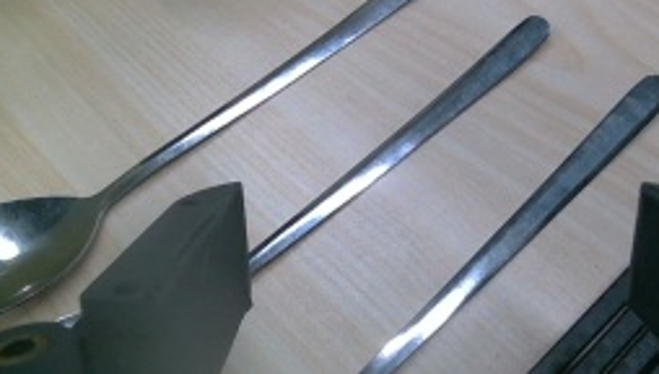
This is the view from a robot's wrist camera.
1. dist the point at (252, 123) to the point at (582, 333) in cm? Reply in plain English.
Straight line: 11 centimeters.
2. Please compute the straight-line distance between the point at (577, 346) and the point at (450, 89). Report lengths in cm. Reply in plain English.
I'd say 8 centimeters.
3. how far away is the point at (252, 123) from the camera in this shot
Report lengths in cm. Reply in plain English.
I'd estimate 17 centimeters.
